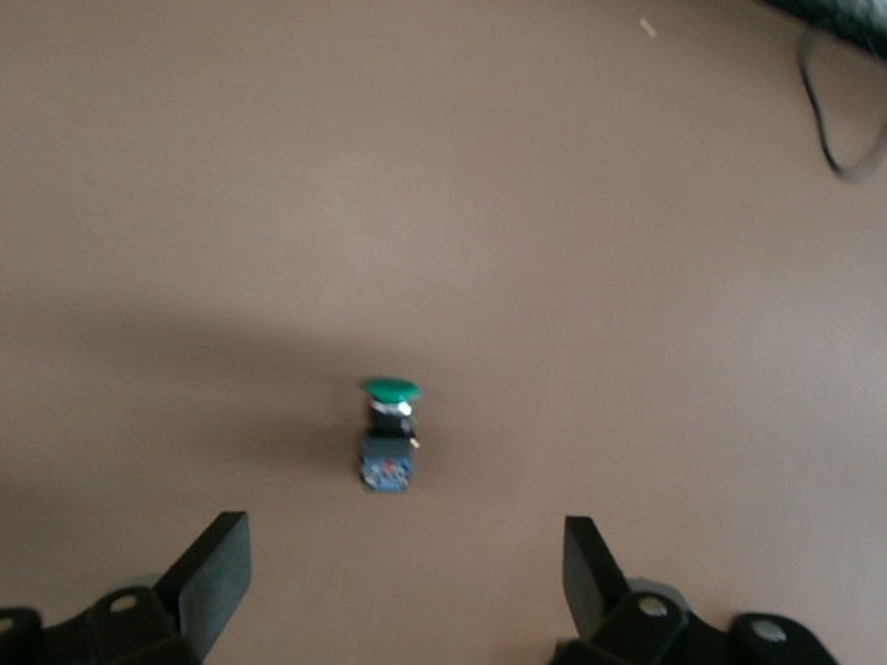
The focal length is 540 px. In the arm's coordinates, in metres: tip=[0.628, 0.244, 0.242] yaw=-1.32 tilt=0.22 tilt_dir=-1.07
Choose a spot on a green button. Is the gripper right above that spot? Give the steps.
Green button: pixel (390, 391)
Spot straight below the gripper: (358, 395)
Gap right in the picture: about 0.020 m
Gap up in the picture: about 0.006 m
Picture right, in the arm's axes = (cos(yaw), sin(yaw)) = (cos(-1.32), sin(-1.32)) = (0.248, -0.969)
Picture up, in the arm's axes = (-sin(yaw), cos(yaw)) = (0.969, 0.248)
Move = gap right * picture right + gap up * picture up = 0.020 * (0.248, -0.969) + 0.006 * (0.969, 0.248) = (0.011, -0.018) m
New position = tip + move = (0.628, 0.244) + (0.011, -0.018) = (0.639, 0.226) m
Length of the move = sqrt(0.011^2 + (-0.018)^2) = 0.021 m
Lined up (within 0.02 m)? 0.021 >= 0.02, so no
